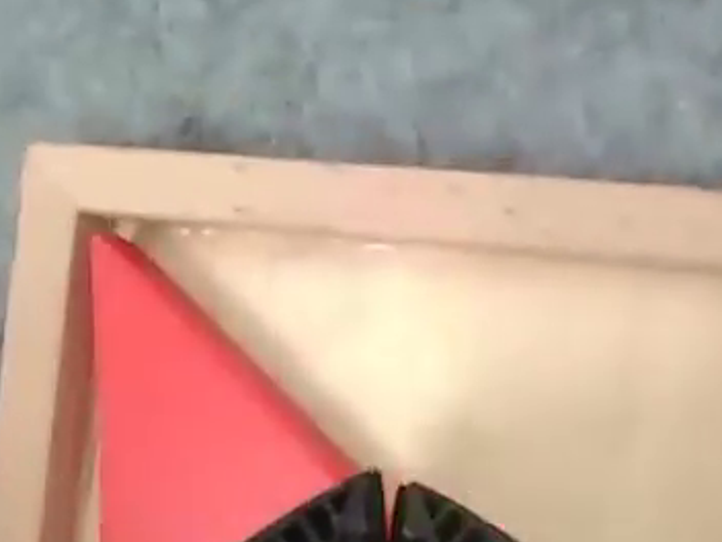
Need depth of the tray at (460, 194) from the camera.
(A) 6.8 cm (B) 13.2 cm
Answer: (B) 13.2 cm
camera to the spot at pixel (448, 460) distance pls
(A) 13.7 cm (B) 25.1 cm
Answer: (A) 13.7 cm
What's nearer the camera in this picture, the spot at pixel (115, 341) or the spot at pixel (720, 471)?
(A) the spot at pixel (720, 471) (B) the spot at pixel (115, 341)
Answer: (A) the spot at pixel (720, 471)
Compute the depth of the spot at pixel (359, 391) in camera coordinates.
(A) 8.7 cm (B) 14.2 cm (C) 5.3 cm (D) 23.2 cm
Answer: (B) 14.2 cm
